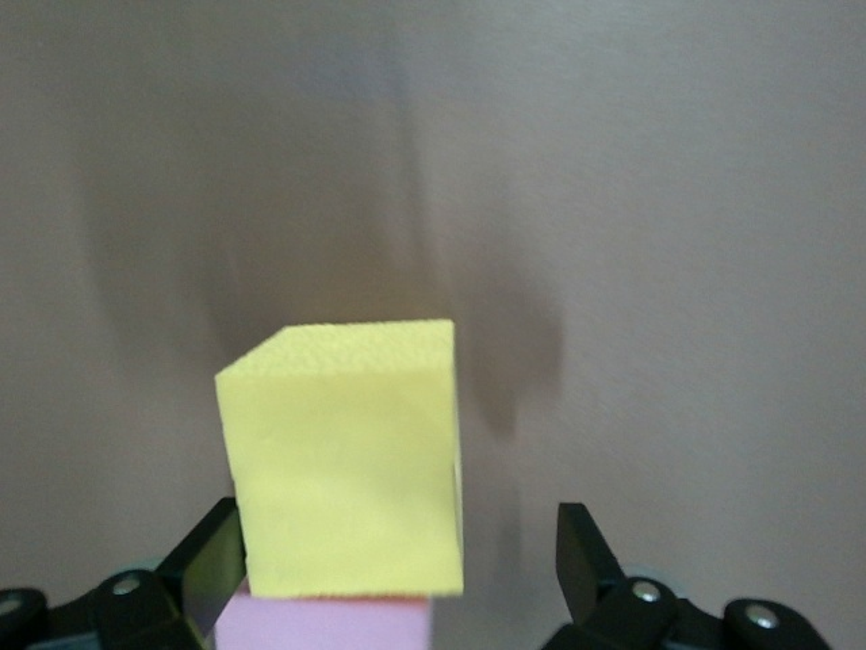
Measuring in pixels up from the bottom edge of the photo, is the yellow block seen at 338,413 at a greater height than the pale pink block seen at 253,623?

yes

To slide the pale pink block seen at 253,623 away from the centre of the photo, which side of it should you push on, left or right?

right

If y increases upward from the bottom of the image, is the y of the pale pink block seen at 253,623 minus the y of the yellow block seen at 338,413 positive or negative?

negative

